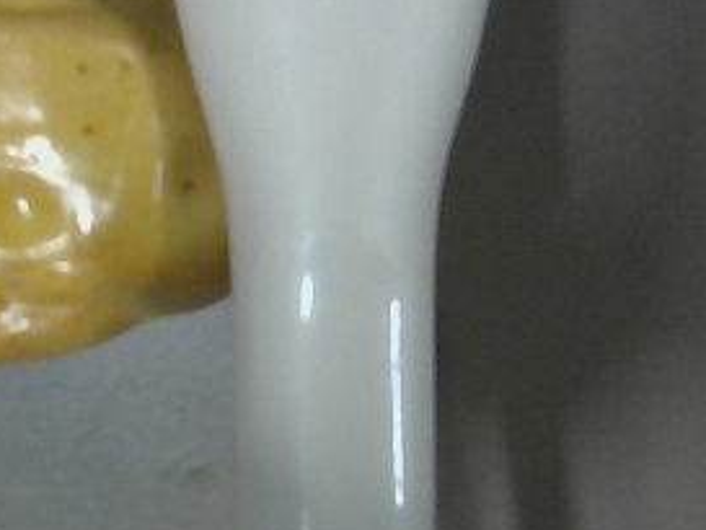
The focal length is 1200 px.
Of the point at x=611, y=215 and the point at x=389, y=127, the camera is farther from the point at x=611, y=215.
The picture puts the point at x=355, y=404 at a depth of 13 cm.
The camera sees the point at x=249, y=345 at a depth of 13 cm.
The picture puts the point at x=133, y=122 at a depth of 14 cm.
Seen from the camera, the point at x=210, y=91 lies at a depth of 13 cm.
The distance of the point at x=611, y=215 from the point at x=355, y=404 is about 8 cm.
